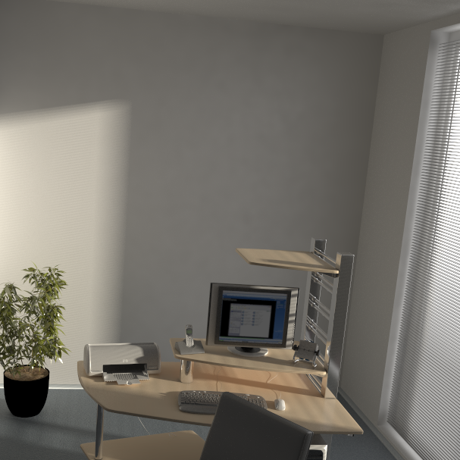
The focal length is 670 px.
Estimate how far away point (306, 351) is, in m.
3.815
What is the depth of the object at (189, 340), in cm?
394.2
